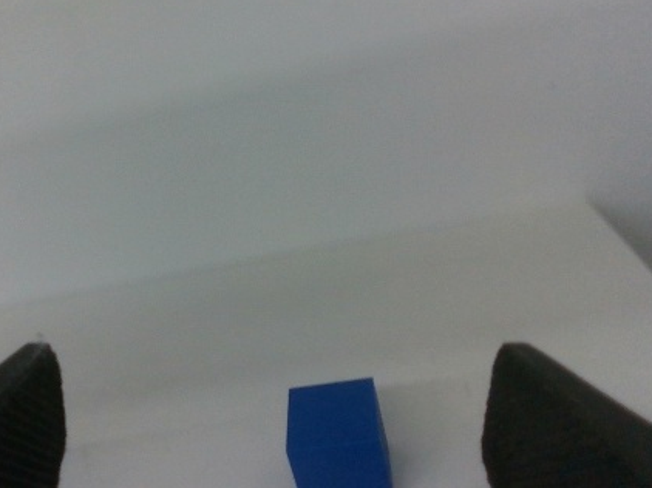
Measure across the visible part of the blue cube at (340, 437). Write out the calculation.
True size ≈ 4.9 cm
Opposite edges: (287, 445), (383, 431)
Size in pixels = sqrt((383 - 287)^2 + (445 - 431)^2) = 97 px
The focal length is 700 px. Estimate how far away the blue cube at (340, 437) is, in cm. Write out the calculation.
Depth = focal length * true size / size in pixels = 700 * 4.9 / 97 = 35.4 cm
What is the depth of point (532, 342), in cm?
46.1
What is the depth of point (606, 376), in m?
0.42
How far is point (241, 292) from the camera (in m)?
0.60
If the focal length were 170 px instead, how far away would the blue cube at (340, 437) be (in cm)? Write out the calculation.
Depth = focal length * true size / size in pixels = 170 * 4.9 / 97 = 8.6 cm
